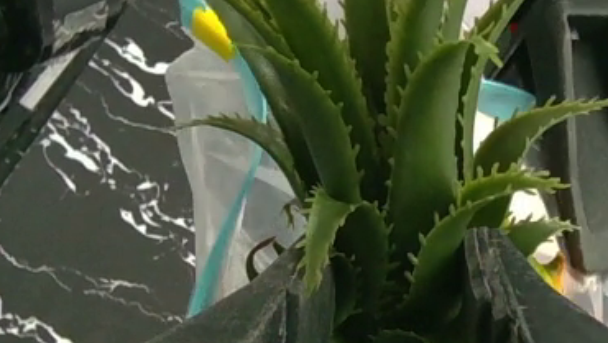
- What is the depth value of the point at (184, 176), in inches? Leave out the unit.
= 22.5
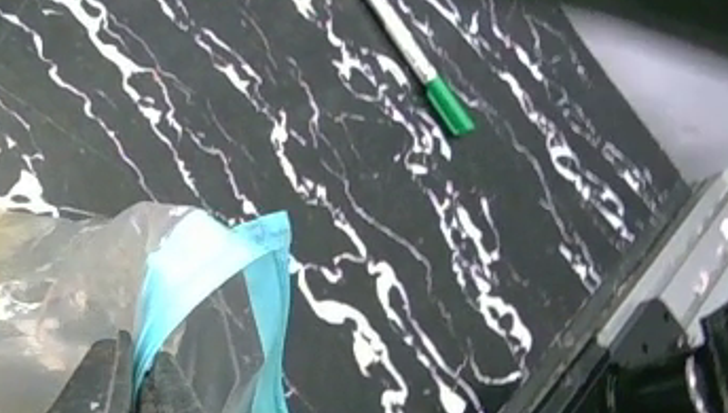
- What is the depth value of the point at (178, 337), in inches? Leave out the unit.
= 5.6
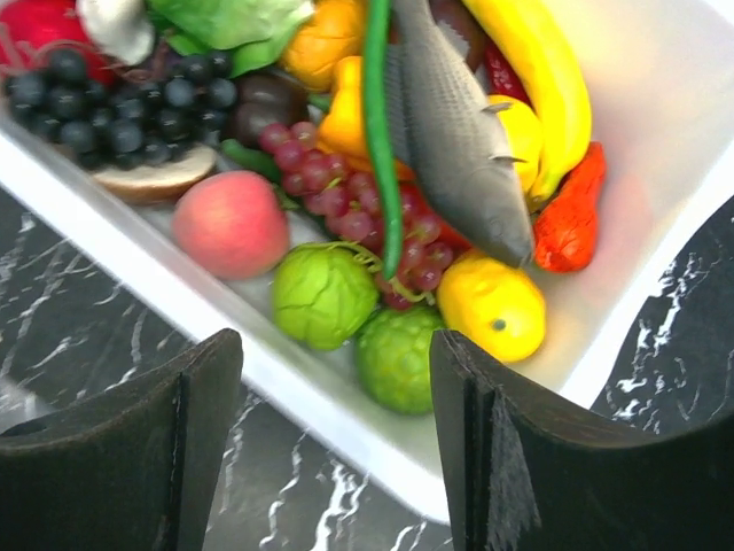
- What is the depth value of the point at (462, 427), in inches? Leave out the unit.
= 4.3
